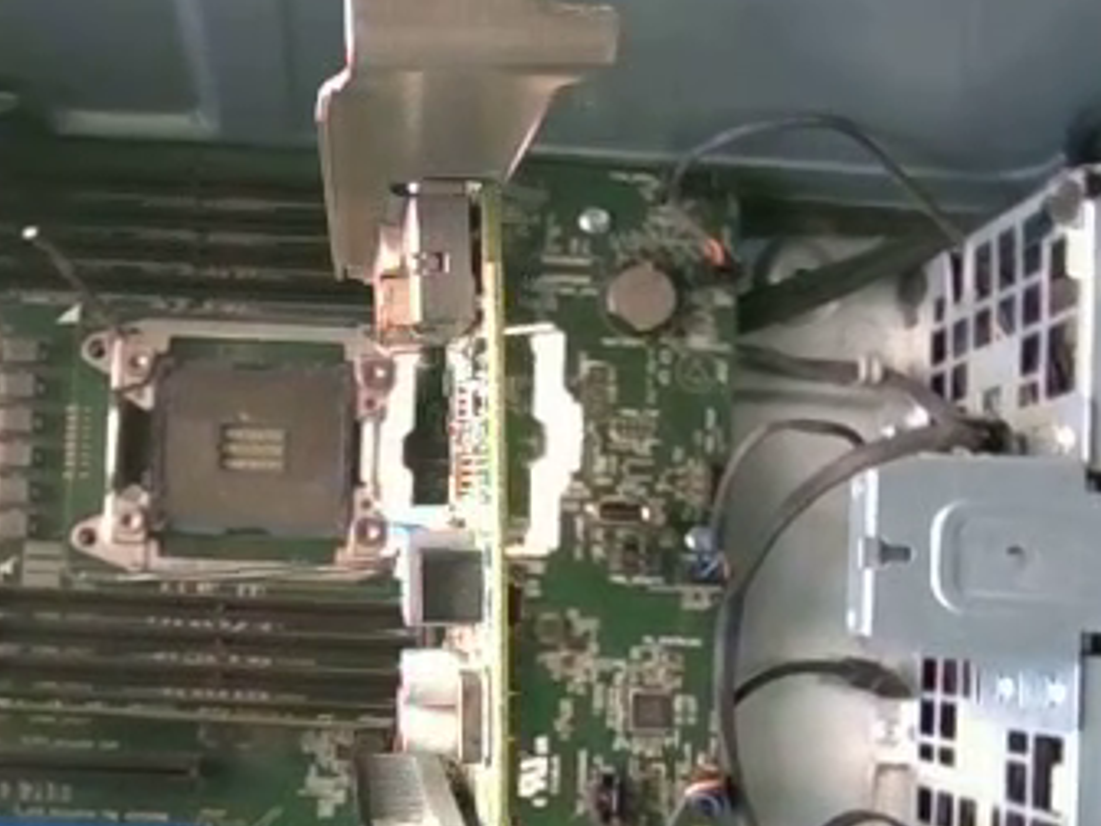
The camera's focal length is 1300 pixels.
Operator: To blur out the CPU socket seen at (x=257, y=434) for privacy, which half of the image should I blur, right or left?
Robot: left
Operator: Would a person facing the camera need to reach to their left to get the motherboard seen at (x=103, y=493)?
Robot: no
